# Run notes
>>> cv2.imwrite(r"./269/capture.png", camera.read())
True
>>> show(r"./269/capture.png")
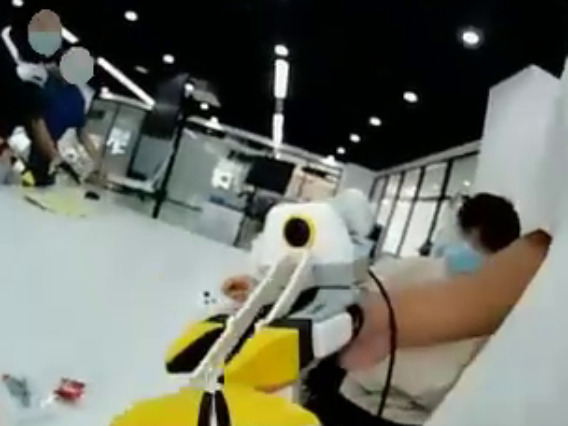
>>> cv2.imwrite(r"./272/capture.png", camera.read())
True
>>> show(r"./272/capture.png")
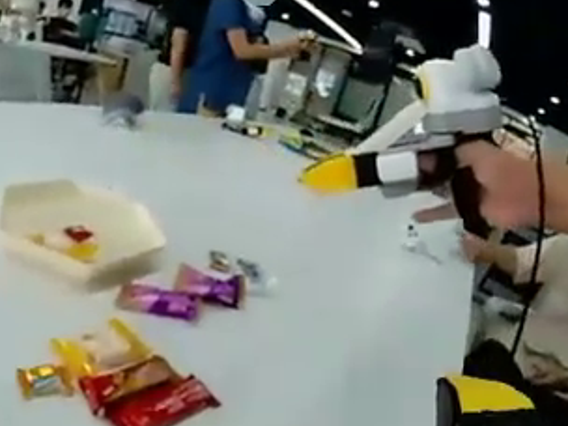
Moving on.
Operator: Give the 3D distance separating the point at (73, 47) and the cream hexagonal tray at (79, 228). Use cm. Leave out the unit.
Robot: 389.6
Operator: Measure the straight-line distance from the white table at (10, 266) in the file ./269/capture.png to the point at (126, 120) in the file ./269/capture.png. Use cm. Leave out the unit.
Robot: 579.6
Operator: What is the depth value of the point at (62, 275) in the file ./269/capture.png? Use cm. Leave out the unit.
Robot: 69.2
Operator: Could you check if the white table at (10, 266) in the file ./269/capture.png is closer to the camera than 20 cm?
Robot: no
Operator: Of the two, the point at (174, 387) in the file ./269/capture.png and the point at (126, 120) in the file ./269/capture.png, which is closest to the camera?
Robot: point at (174, 387) in the file ./269/capture.png
